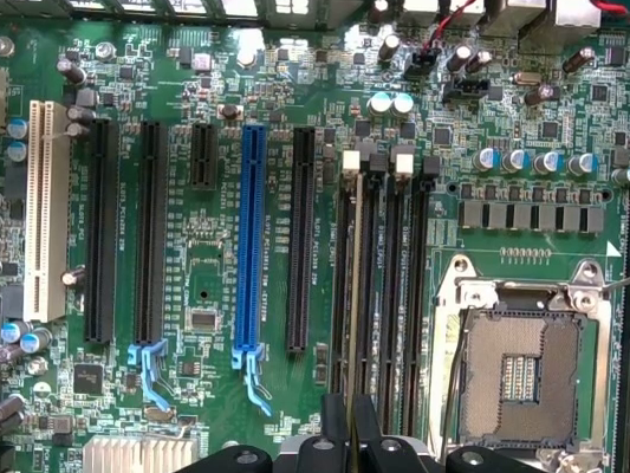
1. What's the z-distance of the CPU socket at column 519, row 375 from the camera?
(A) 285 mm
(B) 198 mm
B
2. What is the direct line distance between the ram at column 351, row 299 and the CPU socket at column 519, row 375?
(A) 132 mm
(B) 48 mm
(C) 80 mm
C
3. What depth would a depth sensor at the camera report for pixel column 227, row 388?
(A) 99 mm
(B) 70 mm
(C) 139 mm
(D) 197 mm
D
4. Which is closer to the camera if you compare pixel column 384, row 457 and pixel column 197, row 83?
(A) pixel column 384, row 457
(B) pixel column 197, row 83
A
